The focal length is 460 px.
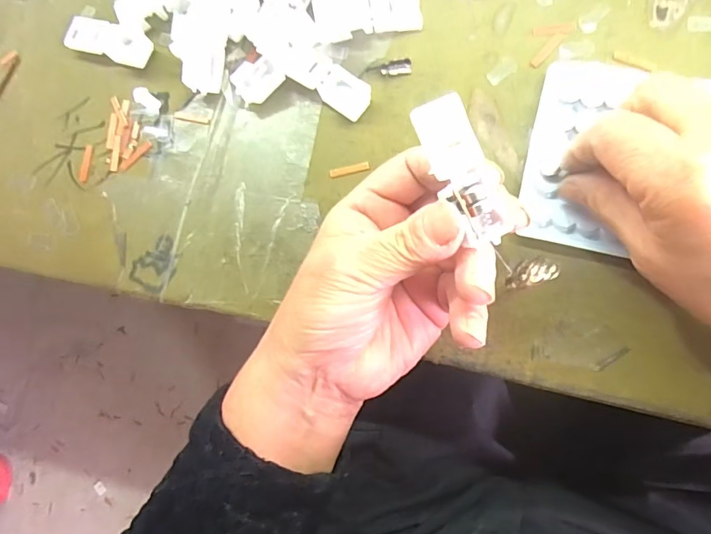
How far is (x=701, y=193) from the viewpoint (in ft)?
0.491

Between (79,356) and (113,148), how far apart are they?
978mm

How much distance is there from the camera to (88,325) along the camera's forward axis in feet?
3.543

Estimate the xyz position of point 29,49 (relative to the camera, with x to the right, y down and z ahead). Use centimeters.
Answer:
(-20.8, -13.9, 30.0)

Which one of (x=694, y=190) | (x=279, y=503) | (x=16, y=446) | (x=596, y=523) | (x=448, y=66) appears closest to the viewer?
(x=694, y=190)

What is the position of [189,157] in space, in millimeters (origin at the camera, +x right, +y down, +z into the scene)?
(-96, -64, 270)

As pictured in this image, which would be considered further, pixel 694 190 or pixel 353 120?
pixel 353 120

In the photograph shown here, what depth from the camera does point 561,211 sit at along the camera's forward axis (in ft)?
0.768

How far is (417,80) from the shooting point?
10.17 inches

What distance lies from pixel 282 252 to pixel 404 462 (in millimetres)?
181

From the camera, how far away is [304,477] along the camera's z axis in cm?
22.1

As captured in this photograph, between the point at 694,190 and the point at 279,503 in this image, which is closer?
the point at 694,190

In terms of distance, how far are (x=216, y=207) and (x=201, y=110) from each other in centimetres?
6.0

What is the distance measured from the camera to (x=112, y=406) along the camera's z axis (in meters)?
1.055

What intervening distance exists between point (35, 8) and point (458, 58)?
273 millimetres

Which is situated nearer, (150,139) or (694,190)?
(694,190)

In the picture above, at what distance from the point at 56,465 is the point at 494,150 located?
1221 mm

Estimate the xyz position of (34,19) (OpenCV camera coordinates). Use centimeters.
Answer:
(-20.7, -15.9, 30.3)

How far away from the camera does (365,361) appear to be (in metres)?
0.206

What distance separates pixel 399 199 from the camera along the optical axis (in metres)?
0.205

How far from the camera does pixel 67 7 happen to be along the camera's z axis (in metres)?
0.300

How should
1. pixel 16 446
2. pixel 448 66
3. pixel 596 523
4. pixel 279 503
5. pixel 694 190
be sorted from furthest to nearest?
pixel 16 446 → pixel 596 523 → pixel 448 66 → pixel 279 503 → pixel 694 190

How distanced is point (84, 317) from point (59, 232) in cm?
93.0
